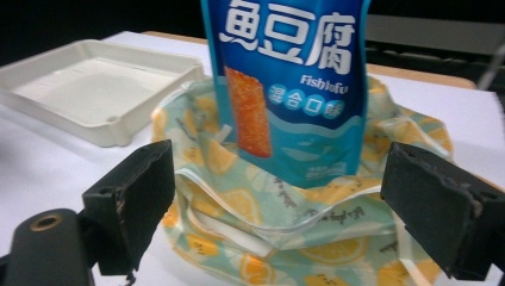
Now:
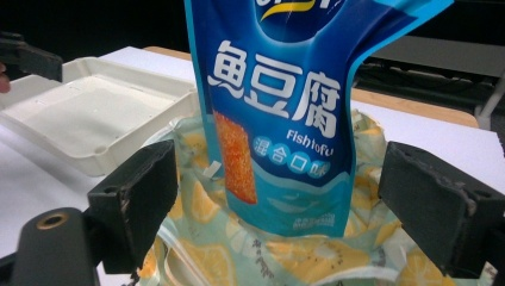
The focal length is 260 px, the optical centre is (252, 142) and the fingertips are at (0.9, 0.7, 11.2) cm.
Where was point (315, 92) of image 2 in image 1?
[329, 33]
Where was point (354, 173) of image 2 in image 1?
[364, 119]
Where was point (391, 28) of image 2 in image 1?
out of view
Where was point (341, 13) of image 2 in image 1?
out of view
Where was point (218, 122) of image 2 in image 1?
[231, 78]
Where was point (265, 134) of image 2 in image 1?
[279, 81]
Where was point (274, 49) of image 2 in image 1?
out of view
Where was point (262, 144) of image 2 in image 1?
[277, 92]
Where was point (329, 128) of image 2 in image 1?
[343, 64]
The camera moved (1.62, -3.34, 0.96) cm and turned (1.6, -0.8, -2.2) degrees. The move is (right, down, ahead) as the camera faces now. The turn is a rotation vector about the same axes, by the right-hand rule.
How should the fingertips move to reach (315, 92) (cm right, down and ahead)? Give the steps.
In image 1: (329, 33)
Lens distortion: small
With the camera's turn undone = (329, 33) rotated by (-1.6, 0.8, 2.2) degrees = (336, 44)
Disparity in y = 44 - 92 = -48 px
Pixels from centre = 44 - 142 = -98 px
Depth = (focal length * move down - pixels from centre * move ahead) / disparity = (260 * (-3.34) - (-98) * 0.96) / (-48) = (-868.4 - (-94.08)) / (-48) = -774.32 / (-48) = 16.1 cm
Right of the camera = (x - centre x) * depth / focal length = (315 - 252) * 16.1 / 260 = 3.9 cm
Down from the camera = (y - centre y) * depth / focal length = (92 - 142) * 16.1 / 260 = -3.1 cm
From the fingertips = (right, down, depth) - fingertips = (3.9, -3.1, 16.1) - (0.9, 0.7, 11.2) = (3.0, -3.8, 4.9) cm
Between the fingers? no
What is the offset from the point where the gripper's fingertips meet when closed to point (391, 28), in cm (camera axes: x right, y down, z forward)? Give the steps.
In image 1: out of view, so can't triangulate
Depth by eye ≈ 12.6 cm
Right of the camera = (x - centre x) * depth / focal length = (391 - 252) * 12.6 / 260 = 6.7 cm
Down from the camera = (y - centre y) * depth / focal length = (28 - 142) * 12.6 / 260 = -5.5 cm
From the fingertips = (right, down, depth) - fingertips = (6.7, -5.5, 12.6) - (0.9, 0.7, 11.2) = (5.8, -6.2, 1.4) cm
Between the fingers? no
